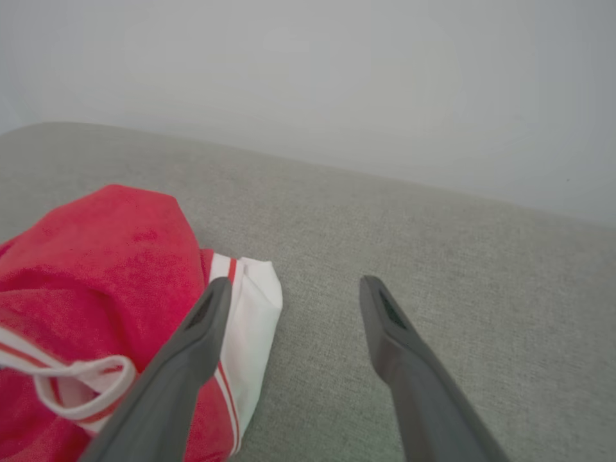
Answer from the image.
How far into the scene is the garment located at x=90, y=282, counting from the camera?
0.135 meters
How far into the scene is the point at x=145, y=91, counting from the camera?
0.525 meters
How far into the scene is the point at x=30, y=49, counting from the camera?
0.542 meters
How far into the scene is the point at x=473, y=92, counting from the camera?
0.383 meters
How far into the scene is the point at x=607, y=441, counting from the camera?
0.153 meters
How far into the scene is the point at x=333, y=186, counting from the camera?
0.309 meters
